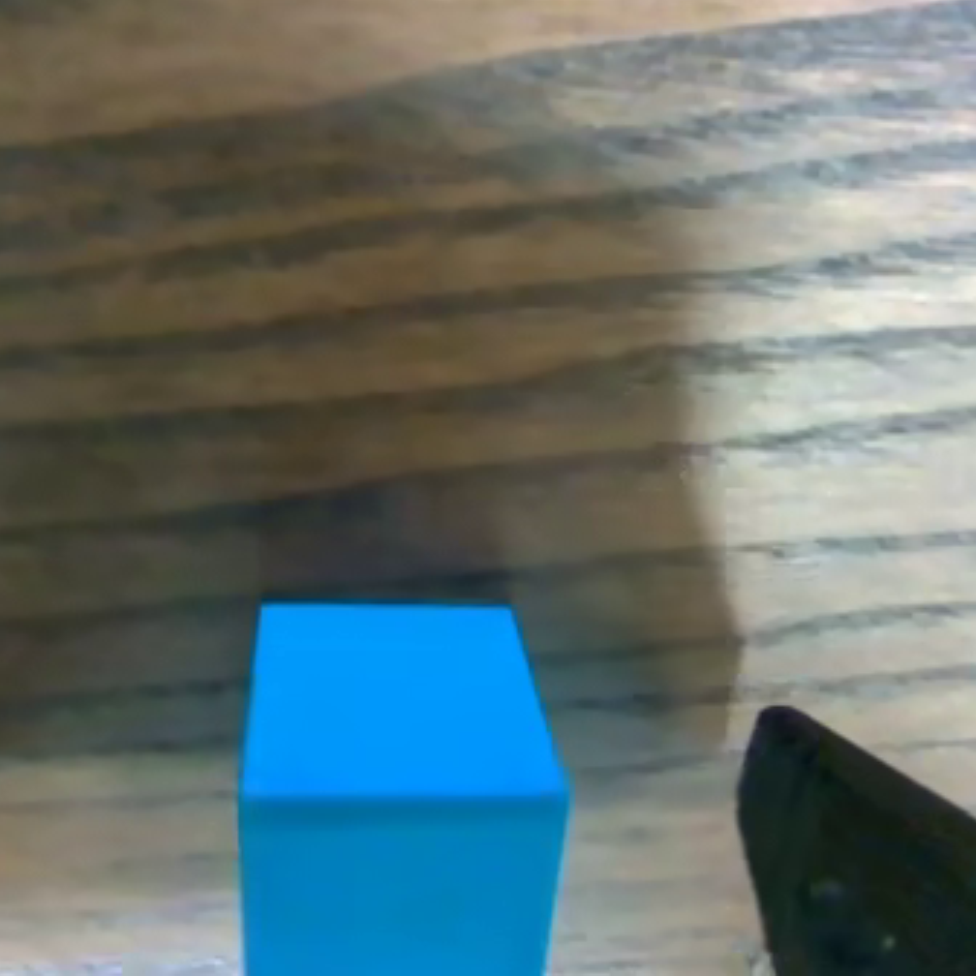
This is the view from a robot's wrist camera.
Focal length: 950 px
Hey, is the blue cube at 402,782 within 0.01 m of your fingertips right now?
no
